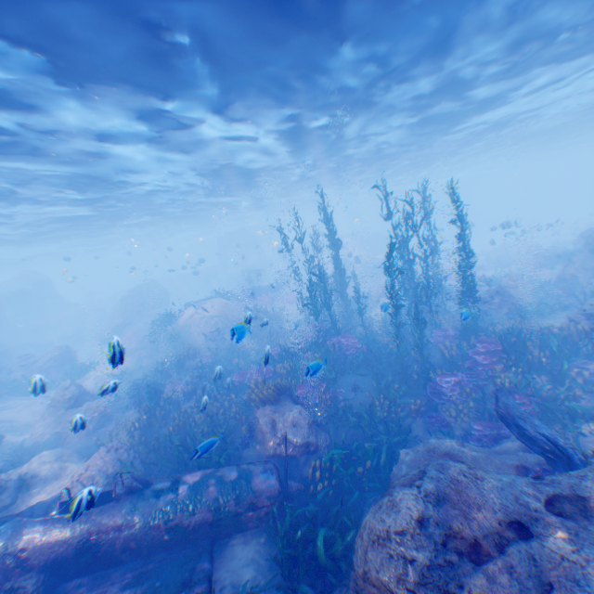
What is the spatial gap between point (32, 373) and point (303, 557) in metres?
23.6

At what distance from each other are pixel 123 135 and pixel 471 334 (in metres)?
17.9

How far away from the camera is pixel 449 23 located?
10461 mm

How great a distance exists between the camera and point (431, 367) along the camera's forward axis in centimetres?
1264

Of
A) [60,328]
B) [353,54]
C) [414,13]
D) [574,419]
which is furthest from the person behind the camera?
[60,328]

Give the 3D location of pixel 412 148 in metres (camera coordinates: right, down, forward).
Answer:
(10.54, -13.50, 27.09)

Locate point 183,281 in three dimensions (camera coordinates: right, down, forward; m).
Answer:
(-18.61, -2.51, 48.62)

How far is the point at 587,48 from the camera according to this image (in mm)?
14609

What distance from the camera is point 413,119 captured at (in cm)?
1936

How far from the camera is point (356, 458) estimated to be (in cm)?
825

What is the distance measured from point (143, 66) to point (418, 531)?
13629mm

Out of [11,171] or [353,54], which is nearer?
[353,54]

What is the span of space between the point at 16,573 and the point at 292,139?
20.5 metres

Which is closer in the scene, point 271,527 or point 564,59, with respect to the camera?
point 271,527

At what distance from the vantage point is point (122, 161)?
640 inches

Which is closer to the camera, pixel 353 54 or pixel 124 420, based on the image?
pixel 353 54

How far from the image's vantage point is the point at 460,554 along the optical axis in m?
4.29

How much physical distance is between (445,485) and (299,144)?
65.0 feet

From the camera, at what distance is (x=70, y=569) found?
20.2 feet

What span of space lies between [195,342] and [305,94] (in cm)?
1610

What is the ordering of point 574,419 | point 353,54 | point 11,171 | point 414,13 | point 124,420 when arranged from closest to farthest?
1. point 574,419
2. point 414,13
3. point 353,54
4. point 124,420
5. point 11,171

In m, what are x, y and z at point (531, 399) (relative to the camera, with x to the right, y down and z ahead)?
(7.27, 3.18, 9.22)

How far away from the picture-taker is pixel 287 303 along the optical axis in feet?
97.1
